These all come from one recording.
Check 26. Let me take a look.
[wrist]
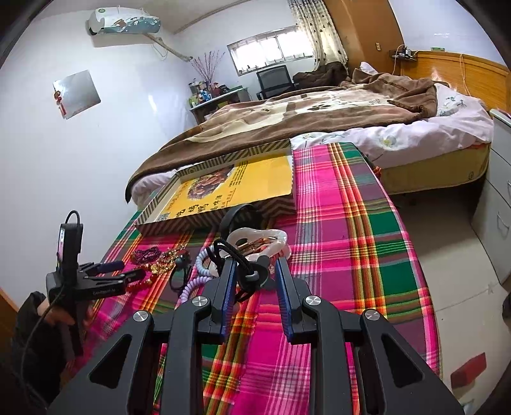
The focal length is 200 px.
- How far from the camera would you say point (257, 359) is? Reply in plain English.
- The depth is 140 mm.
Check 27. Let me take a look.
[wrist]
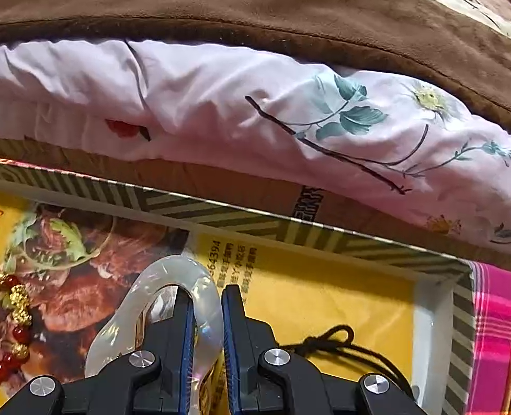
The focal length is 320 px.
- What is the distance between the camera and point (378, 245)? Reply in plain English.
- The camera is 147 mm from point (378, 245).
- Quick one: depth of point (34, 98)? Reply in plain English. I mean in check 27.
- 335 mm.
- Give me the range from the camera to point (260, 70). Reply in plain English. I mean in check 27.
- It's about 313 mm away.
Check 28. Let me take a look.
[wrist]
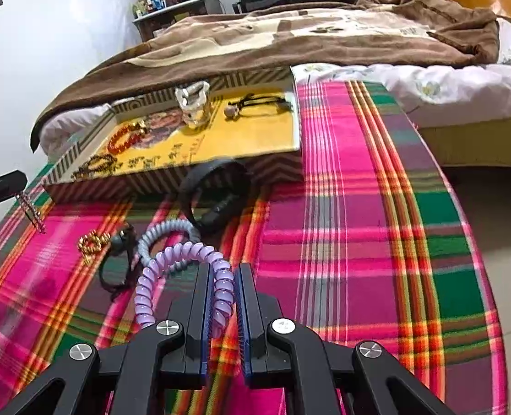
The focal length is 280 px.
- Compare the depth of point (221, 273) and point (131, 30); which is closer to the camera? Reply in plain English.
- Point (221, 273) is nearer the lens.
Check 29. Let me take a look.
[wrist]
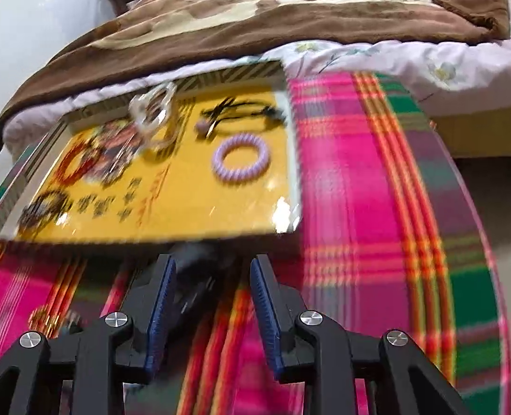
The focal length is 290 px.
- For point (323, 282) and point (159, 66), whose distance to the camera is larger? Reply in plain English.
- I think point (159, 66).
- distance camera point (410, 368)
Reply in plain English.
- Around 63 mm.
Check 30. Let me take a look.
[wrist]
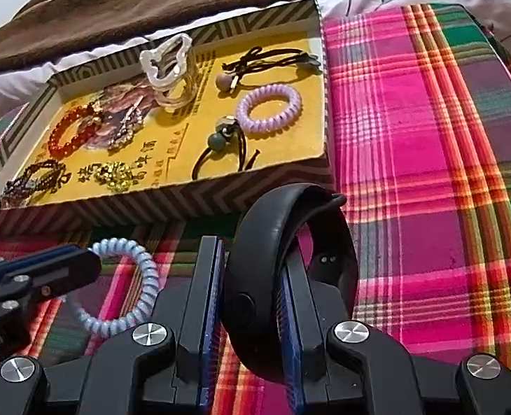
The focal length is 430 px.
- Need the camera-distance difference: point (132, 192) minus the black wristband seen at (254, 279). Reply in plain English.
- The gap is 156 mm.
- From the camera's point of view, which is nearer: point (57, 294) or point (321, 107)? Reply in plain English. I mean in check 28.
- Point (57, 294) is in front.
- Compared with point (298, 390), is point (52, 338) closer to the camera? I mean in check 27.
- Nope.
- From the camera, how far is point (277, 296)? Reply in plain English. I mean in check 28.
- That's 178 mm.
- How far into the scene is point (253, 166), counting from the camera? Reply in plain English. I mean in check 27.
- Its depth is about 353 mm.
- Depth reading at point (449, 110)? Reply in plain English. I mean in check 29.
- It's 458 mm away.
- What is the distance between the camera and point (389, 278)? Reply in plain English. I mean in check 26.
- It's roughly 152 mm from the lens.
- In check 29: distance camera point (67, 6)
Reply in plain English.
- It's about 1356 mm away.
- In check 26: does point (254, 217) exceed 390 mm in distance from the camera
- Nope.
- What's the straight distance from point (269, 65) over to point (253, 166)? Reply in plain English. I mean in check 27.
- ~112 mm
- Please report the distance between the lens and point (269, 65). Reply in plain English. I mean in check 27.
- Around 317 mm.
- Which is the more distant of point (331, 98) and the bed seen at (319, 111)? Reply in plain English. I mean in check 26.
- Point (331, 98), by depth.
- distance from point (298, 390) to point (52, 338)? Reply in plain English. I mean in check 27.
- 140 mm or so.
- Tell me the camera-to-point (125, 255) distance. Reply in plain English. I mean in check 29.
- 196 mm or so.
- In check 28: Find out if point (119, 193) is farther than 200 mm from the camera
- Yep.
